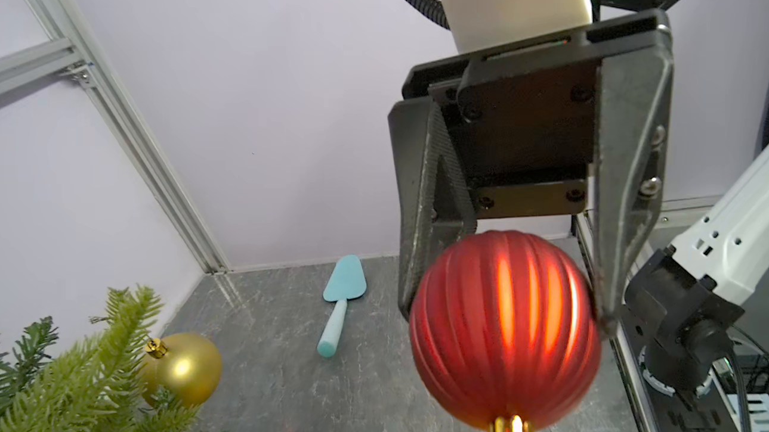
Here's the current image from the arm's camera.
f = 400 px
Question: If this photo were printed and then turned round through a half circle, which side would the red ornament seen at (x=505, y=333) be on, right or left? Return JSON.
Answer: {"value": "left"}

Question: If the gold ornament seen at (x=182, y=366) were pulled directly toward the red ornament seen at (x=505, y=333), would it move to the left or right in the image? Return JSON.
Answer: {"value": "right"}

